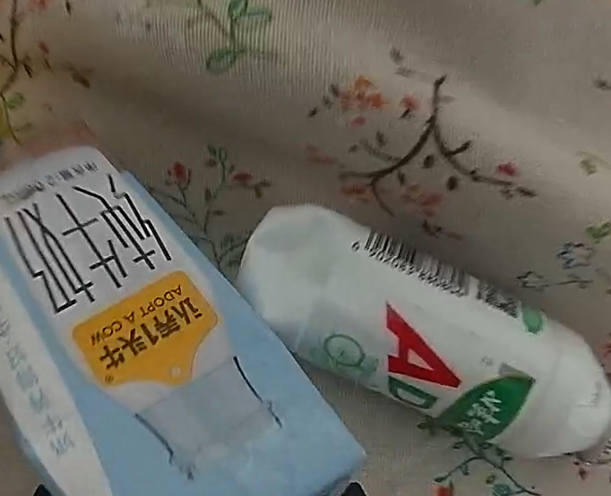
Which one's nearer, pixel column 74, row 181 or pixel column 298, row 472?
Answer:
Pixel column 298, row 472.
Locate the blue milk carton and estimate the distance from the camera (m). If it isn't there, say "skip".
Answer:
column 143, row 381, 0.093 meters
Which is more close to camera, pixel column 52, row 114 or pixel column 288, row 12?
Answer:
Pixel column 288, row 12.
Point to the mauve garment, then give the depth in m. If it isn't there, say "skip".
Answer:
skip
